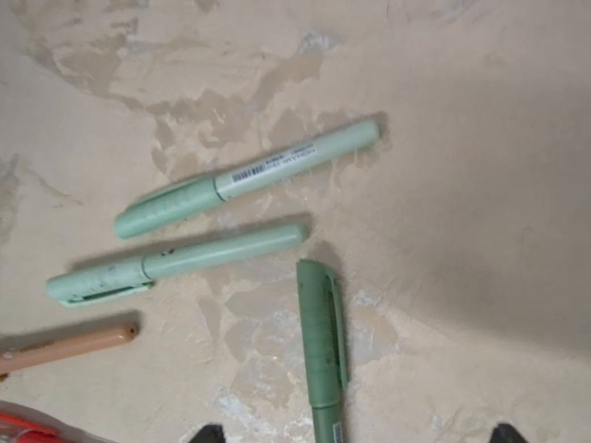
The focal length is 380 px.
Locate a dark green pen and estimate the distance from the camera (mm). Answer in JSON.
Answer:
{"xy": [325, 429], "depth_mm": 155}

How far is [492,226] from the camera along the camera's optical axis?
15.2 cm

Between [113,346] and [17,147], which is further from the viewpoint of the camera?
[17,147]

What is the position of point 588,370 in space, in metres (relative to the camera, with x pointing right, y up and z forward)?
(0.114, -0.054, 0.130)

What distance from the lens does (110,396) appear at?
8.19 inches

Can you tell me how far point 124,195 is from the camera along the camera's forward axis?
0.735ft

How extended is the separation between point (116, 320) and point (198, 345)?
4.9 cm

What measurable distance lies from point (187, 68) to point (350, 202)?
116 millimetres

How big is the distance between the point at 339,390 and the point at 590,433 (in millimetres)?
99

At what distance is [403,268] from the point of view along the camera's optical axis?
163mm

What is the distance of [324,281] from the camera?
6.60 inches

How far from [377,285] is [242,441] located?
0.09m

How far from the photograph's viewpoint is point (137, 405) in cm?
20.1

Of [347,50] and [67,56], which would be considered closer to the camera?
[347,50]

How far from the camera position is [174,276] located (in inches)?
8.09

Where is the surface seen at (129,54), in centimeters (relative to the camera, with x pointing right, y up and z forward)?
(-9.1, 8.8, 23.8)

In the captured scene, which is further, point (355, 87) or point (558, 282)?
point (355, 87)

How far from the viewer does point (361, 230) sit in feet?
0.57
